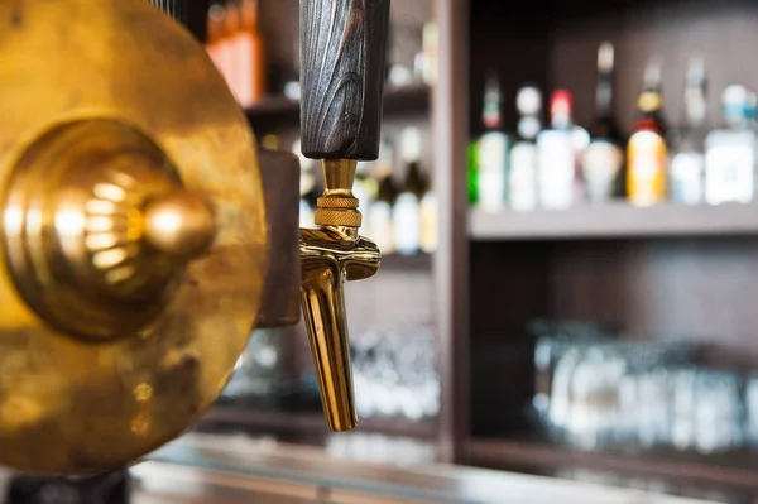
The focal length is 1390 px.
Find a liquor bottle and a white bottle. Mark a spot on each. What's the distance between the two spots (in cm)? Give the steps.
Liquor bottle: pixel (604, 135), depth ≈ 294.5 cm
White bottle: pixel (691, 142), depth ≈ 283.4 cm
Difference across the image ≈ 16.2 cm
Depth difference = 294.5 - 283.4 = 11.1 cm
Total distance = √(difference across the image² + depth difference²) = √(16.2² + 11.1²) = 19.6 cm
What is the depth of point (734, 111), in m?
2.727
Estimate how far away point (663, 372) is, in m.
2.744
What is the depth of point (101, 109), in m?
1.122
